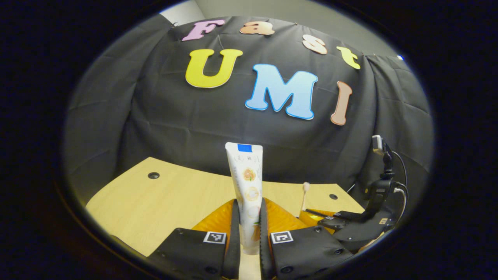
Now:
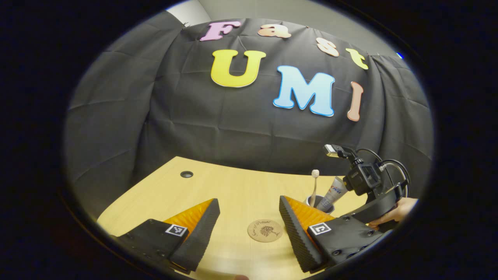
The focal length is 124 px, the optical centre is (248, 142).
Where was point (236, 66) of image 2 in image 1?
[211, 66]
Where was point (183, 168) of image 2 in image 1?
[151, 170]
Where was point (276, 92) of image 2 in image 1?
[250, 93]
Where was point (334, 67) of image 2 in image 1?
[319, 65]
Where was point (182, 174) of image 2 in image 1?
[149, 175]
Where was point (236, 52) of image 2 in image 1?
[213, 51]
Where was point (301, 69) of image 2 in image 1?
[279, 68]
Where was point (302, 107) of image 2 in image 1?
[276, 109]
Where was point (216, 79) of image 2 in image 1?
[189, 80]
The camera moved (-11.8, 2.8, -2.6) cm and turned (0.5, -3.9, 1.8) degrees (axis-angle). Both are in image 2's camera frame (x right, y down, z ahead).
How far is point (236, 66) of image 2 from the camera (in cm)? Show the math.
In image 1: (211, 66)
Lens distortion: too large to triangulate
Estimated depth ~ 60.8 cm
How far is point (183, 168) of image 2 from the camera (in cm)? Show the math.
In image 1: (151, 170)
Lens distortion: too large to triangulate
Estimated depth ~ 48.9 cm
